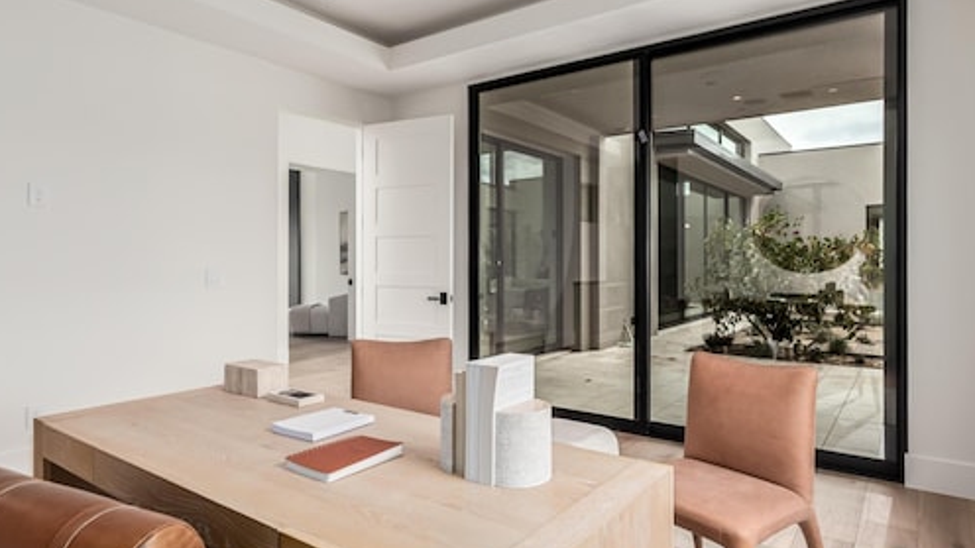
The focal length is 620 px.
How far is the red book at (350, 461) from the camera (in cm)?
143.2
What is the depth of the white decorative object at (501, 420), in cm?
129.7
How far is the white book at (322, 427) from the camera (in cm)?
170.8
